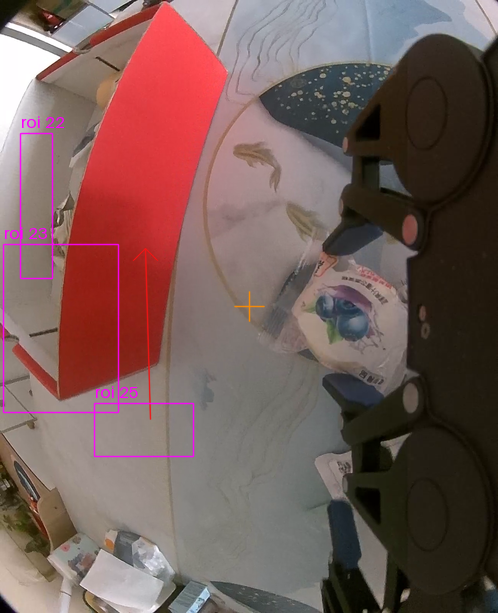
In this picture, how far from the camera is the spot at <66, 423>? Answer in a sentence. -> The camera is 0.320 m from the spot at <66, 423>.
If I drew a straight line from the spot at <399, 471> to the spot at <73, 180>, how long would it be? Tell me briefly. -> Around 0.383 m.
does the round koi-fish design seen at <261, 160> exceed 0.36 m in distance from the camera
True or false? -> False.
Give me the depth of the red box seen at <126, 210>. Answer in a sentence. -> I'd estimate 0.149 m.
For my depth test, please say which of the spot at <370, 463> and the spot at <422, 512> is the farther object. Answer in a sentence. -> The spot at <370, 463> is more distant.
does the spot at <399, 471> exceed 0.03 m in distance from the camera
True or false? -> True.
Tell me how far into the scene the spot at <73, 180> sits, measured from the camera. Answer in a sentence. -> The depth is 0.255 m.
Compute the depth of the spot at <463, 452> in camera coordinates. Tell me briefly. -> About 0.037 m from the camera.
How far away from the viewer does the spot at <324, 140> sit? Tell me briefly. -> Estimated at 0.182 m.
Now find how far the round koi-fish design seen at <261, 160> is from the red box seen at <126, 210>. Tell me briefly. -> approx 0.109 m
